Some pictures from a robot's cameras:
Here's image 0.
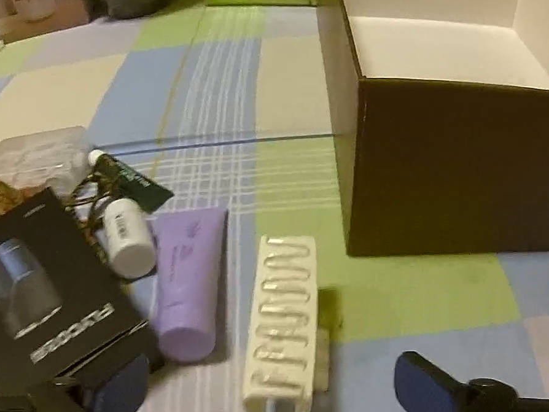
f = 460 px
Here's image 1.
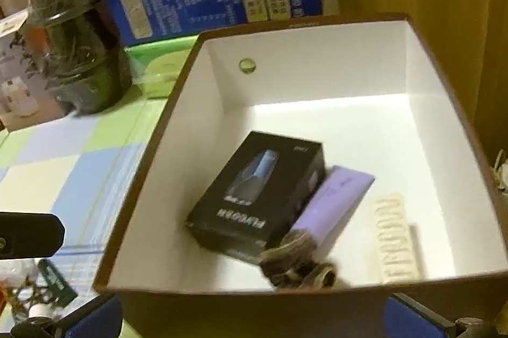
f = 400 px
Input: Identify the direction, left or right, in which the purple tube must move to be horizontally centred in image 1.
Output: left
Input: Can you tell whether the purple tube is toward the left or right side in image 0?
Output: left
